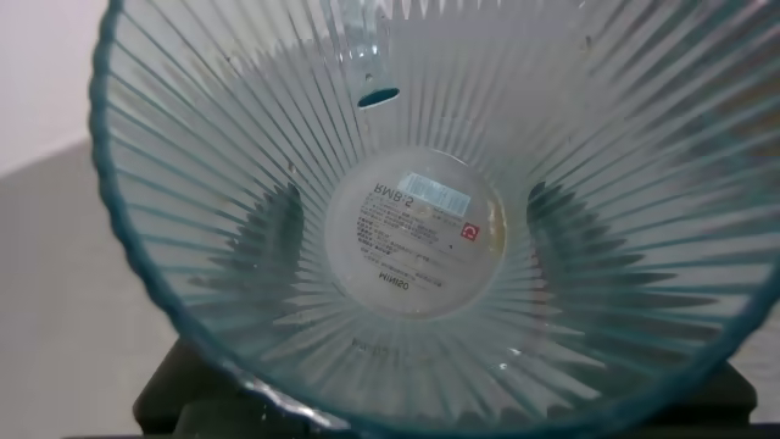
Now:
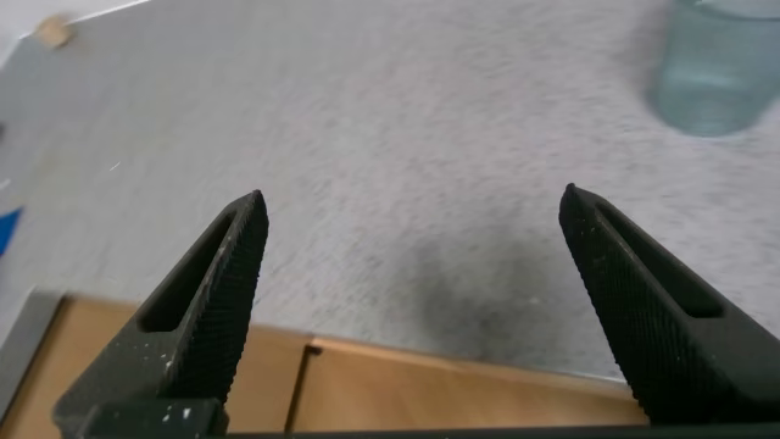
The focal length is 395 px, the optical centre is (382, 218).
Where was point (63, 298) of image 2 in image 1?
out of view
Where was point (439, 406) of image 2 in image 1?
out of view
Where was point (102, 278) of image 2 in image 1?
out of view
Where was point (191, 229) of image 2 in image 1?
out of view
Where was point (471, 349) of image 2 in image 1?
out of view
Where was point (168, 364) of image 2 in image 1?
on the gripper
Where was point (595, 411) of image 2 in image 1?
out of view
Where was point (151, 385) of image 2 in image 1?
on the gripper
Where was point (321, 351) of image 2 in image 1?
out of view
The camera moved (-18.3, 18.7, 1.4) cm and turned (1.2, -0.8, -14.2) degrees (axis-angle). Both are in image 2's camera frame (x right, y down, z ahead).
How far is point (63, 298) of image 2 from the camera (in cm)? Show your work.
In image 1: out of view, so can't triangulate
Depth ≈ 48.5 cm
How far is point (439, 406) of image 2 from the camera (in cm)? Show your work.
In image 1: out of view, so can't triangulate
Depth ≈ 27.0 cm
